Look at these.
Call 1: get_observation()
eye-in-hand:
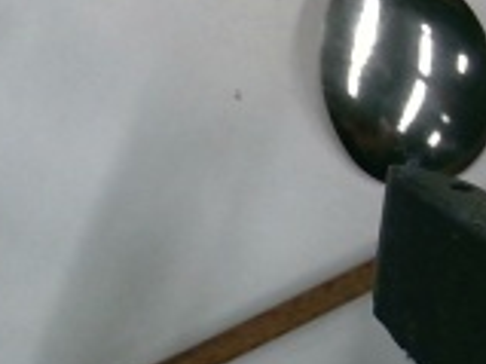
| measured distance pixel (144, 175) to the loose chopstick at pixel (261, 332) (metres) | 0.043 |
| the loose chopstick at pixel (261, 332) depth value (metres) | 0.151 |
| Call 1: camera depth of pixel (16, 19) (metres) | 0.151 |
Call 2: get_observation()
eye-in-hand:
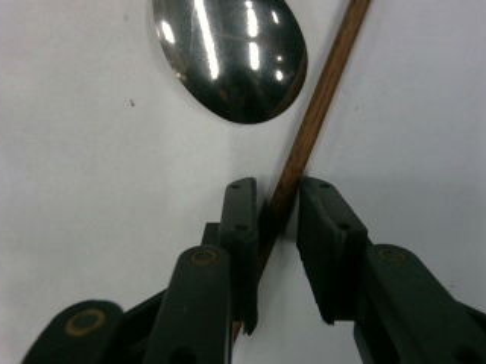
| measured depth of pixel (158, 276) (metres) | 0.115 |
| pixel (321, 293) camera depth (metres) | 0.074 |
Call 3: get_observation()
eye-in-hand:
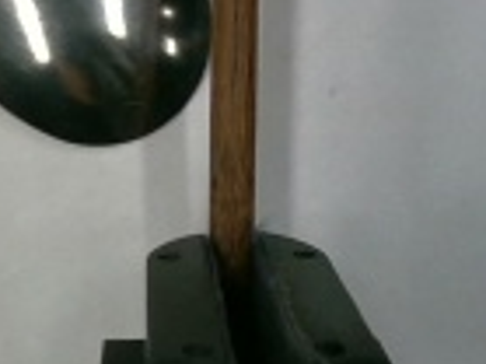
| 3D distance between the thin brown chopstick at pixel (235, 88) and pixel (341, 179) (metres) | 0.036 |
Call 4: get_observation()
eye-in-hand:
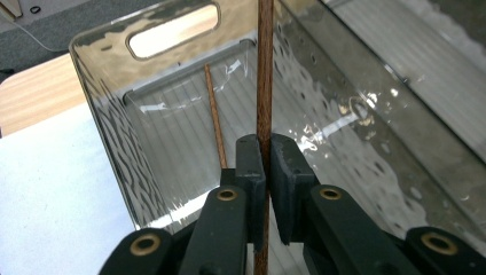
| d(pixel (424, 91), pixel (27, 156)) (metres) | 0.382 |
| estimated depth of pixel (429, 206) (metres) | 0.146 |
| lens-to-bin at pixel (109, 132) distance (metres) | 0.162 |
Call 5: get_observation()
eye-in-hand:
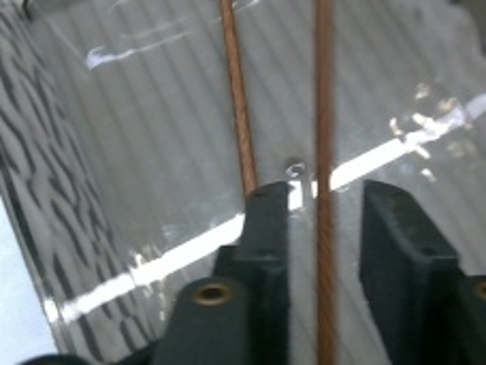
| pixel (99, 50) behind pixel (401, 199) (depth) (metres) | 0.117 |
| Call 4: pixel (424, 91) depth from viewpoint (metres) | 0.240 |
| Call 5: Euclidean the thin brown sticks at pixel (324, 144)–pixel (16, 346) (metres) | 0.140 |
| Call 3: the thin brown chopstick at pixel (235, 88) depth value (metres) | 0.090 |
